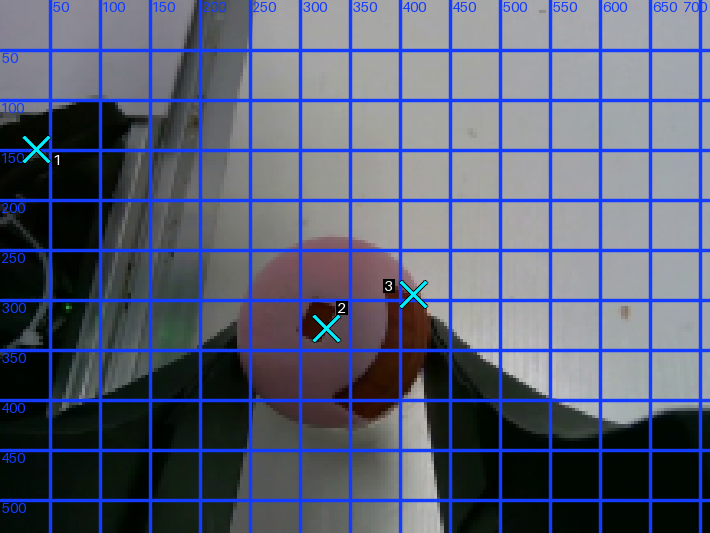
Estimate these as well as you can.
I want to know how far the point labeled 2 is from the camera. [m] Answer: The distance from the camera to the point labeled 2 is 0.111m.
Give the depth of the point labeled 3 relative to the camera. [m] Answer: The depth of the point labeled 3 is 0.114m.
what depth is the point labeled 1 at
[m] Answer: The point labeled 1 is at a depth of 0.205m.
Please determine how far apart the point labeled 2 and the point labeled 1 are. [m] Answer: The point labeled 2 and the point labeled 1 are 0.175m apart.
